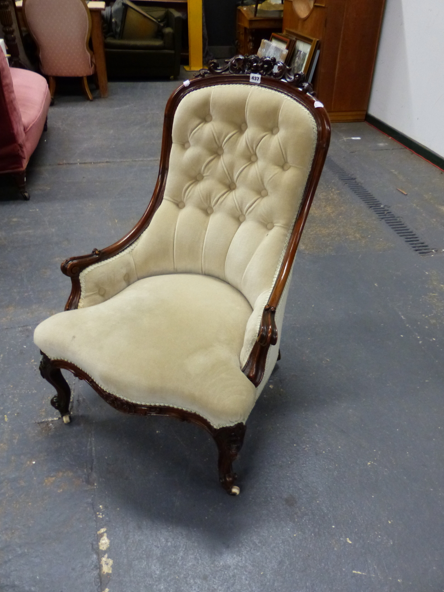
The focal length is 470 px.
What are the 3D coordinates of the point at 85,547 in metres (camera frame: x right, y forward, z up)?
(-0.36, 1.24, -0.66)

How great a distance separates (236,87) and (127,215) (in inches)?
60.1

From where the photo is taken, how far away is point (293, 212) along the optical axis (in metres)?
1.41

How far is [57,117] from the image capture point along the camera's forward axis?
4.34m

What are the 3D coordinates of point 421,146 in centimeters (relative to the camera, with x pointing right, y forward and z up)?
(154, 364, 115)

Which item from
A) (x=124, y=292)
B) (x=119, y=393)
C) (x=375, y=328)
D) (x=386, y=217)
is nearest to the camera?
(x=119, y=393)

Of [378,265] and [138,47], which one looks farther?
[138,47]

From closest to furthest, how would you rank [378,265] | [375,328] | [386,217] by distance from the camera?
[375,328] < [378,265] < [386,217]

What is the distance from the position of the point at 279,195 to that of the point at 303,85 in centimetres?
31

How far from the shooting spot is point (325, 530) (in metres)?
1.29

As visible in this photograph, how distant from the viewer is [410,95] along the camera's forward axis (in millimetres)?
3692

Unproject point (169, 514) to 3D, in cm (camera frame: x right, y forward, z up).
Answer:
(-15, 132, -61)

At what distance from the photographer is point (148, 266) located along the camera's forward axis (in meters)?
1.60

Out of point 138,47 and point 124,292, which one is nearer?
point 124,292

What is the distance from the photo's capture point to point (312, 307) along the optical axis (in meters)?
2.09

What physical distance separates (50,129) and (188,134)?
3028mm

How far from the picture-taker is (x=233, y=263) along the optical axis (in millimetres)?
1530

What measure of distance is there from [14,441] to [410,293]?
174cm

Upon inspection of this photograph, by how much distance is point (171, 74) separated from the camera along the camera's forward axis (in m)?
5.59

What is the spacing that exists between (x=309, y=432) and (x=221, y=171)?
900mm

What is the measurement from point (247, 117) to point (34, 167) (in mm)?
2451

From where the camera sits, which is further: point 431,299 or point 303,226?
point 431,299

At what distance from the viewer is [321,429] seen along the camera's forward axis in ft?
5.13
